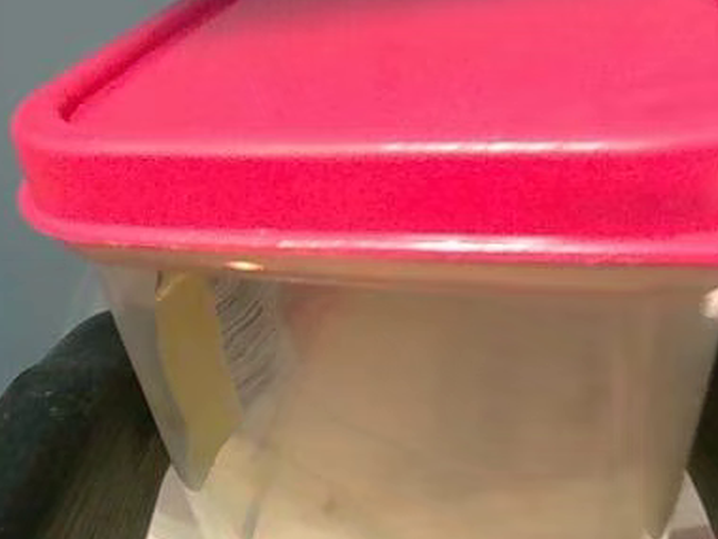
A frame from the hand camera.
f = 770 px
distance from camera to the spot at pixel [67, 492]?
Approximately 6.6 centimeters.
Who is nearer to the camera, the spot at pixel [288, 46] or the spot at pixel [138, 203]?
The spot at pixel [138, 203] is closer.
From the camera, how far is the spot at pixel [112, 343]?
About 8.2 centimeters from the camera.
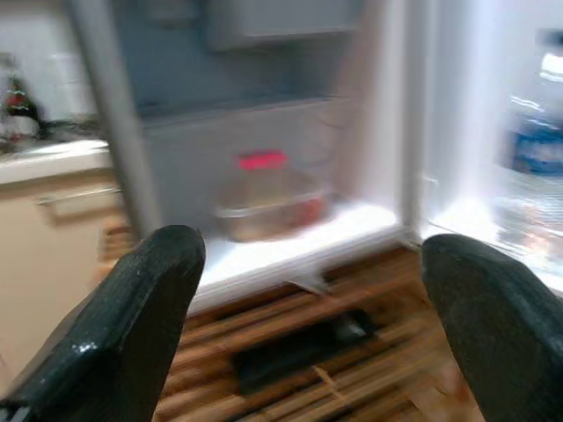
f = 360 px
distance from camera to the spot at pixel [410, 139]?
Approximately 49.6 centimeters.
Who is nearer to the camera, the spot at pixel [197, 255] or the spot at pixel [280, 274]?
The spot at pixel [197, 255] is closer.
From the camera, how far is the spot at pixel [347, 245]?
About 52.1 centimeters from the camera.
